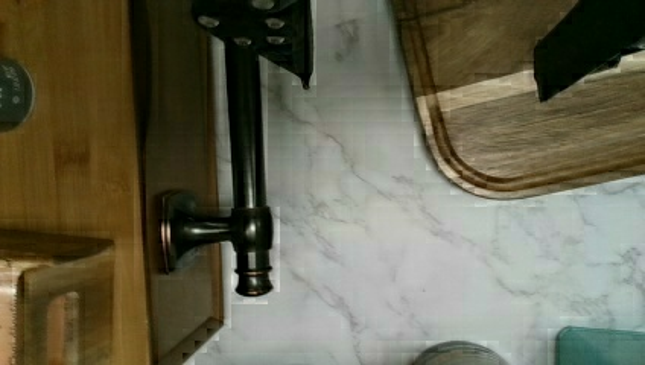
[request] Need depth of the wooden tray near (533, 120) from the camera. I need it in millimeters. Roughly is fine. Number only.
[reply] 341
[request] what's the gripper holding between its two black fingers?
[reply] nothing
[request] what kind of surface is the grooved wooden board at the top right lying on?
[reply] a white marble-patterned surface
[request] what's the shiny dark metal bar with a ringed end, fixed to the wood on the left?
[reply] a handle
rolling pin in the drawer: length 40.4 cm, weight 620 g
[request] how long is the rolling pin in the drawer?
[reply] 40.4 cm
[request] Camera distance of the spot at (470, 268), in millimeters? Roughly is fine. Number only.
[reply] 365
